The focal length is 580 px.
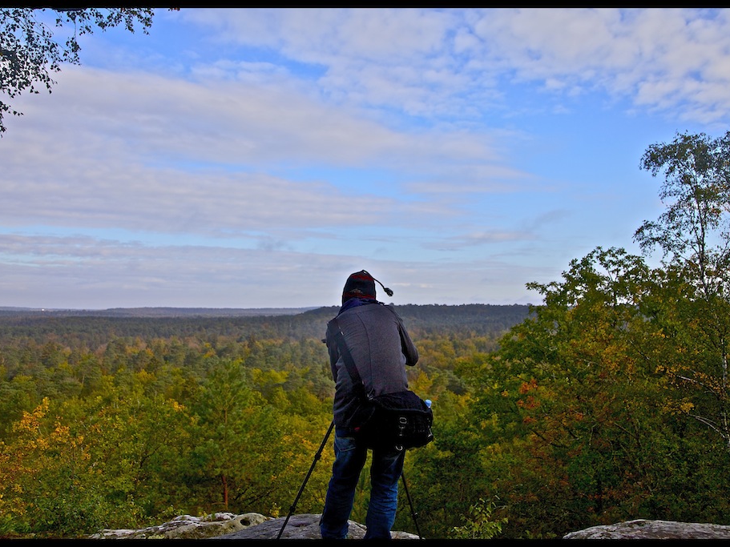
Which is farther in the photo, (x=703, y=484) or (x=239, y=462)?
(x=239, y=462)

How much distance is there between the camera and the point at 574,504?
15324mm

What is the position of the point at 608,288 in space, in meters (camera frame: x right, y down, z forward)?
(7.71, 0.48, 18.52)

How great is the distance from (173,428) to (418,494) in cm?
1370

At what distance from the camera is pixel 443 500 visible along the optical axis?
1995 centimetres

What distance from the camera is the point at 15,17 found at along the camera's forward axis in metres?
6.11

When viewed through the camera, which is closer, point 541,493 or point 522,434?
point 541,493

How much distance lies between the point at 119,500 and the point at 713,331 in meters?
14.3

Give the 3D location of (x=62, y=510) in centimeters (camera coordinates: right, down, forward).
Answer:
(-425, 333, 817)

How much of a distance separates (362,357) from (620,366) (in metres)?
9.96

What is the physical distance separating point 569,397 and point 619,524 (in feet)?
32.2

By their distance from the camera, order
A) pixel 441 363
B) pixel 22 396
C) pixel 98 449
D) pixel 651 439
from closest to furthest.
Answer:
pixel 651 439 < pixel 98 449 < pixel 22 396 < pixel 441 363

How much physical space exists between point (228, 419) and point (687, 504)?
20481 millimetres

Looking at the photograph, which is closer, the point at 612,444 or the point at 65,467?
the point at 612,444

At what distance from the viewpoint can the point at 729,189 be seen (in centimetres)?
1160

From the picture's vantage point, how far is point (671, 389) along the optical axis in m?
11.2

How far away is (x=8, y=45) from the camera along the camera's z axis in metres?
6.25

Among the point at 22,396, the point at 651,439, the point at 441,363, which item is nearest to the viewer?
the point at 651,439

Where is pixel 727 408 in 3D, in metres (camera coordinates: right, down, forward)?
(6.47, 2.41, 10.44)

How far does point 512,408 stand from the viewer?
1896cm

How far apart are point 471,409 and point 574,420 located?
19.2ft

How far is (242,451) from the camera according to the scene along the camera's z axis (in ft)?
84.7

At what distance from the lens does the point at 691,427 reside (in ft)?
43.4
